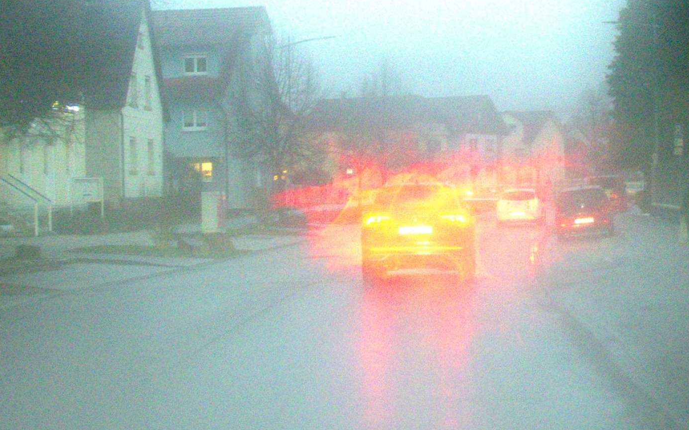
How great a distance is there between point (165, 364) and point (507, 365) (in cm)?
297

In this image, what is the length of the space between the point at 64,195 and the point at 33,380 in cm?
4829

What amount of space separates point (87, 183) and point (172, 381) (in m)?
44.3

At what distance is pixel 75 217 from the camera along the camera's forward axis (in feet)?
185

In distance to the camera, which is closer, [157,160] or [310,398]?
[310,398]

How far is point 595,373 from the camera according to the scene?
13627 mm

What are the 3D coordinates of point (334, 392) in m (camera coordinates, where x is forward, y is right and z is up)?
(12.46, -0.07, -1.29)

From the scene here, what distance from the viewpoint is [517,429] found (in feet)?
35.1

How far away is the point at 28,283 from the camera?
27.8m

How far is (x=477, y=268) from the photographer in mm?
26451

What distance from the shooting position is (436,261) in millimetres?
26452

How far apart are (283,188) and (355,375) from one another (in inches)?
1807

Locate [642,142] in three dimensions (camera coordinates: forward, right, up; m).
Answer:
(79.75, 13.98, 3.38)

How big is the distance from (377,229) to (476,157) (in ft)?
142

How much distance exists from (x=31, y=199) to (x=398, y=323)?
29120 millimetres

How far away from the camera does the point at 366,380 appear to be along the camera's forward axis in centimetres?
1345

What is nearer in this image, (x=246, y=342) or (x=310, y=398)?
(x=310, y=398)

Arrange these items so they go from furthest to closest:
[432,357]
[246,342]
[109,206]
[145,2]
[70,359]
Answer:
[109,206] > [145,2] > [432,357] > [246,342] > [70,359]

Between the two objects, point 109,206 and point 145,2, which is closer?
point 145,2

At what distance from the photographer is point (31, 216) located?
54.0m

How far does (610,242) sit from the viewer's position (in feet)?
155

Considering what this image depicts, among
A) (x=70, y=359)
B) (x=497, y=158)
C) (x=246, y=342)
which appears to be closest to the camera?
(x=70, y=359)

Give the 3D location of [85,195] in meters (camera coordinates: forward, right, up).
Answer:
(57.02, -8.64, 0.66)
